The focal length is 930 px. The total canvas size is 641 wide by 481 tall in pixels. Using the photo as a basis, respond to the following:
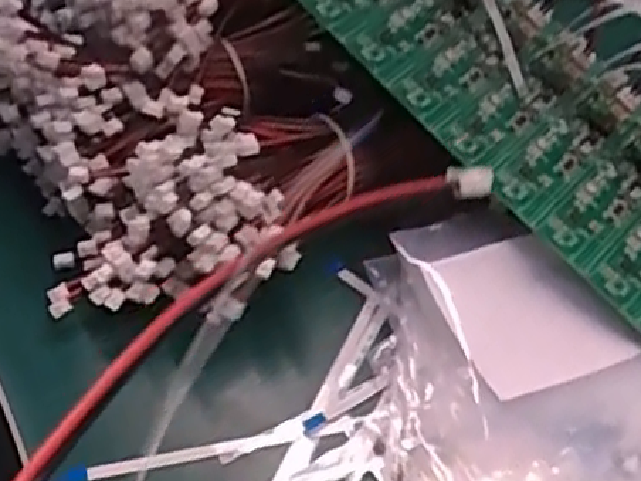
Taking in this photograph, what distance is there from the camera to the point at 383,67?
0.31 metres

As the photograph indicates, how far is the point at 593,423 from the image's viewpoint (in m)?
0.28

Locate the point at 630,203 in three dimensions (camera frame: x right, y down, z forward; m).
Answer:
(0.104, -0.012, 0.316)

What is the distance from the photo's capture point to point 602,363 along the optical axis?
0.29 metres

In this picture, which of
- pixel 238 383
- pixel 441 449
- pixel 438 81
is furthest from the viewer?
pixel 238 383

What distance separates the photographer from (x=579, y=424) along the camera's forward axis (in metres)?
0.28

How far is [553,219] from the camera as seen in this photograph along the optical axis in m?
0.30

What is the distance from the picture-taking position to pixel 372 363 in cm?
31.3

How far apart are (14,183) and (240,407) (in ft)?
0.47

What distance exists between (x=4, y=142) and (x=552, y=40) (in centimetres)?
22.3

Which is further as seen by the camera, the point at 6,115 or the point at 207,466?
the point at 6,115

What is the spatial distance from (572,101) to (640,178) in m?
0.04

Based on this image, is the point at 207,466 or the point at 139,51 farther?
the point at 139,51

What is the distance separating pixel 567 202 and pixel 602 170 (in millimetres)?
20

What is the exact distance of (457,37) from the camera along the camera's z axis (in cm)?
32.4

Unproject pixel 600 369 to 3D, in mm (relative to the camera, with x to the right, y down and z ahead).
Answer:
(85, 39, 290)

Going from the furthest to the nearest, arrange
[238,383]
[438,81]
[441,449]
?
[238,383] > [438,81] > [441,449]

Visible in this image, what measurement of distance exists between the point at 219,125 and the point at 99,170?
4.9 centimetres

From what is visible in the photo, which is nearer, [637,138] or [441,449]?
[441,449]

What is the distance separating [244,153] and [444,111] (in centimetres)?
6.8

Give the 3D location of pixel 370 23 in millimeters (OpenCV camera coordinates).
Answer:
(17, -73, 312)

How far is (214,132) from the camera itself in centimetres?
31.5

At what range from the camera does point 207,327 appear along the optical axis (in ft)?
1.07
